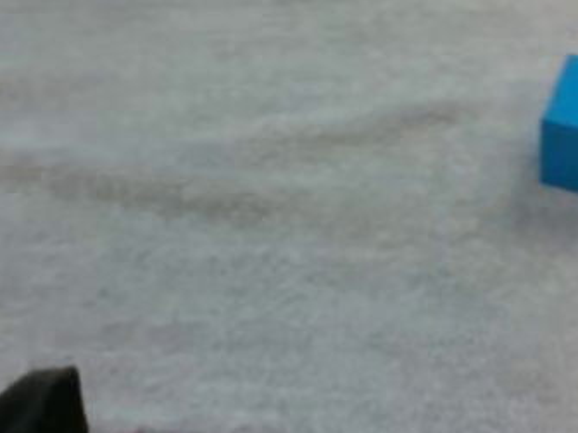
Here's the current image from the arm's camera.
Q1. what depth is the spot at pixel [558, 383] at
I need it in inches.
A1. 15.1 in

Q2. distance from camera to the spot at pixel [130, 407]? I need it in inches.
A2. 16.0 in

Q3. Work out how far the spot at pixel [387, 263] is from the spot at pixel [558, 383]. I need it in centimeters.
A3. 8.6 cm

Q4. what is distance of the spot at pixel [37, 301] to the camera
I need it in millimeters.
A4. 448 mm

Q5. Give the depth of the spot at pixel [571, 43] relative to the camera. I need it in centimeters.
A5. 49.2 cm

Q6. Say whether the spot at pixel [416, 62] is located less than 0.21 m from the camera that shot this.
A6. no

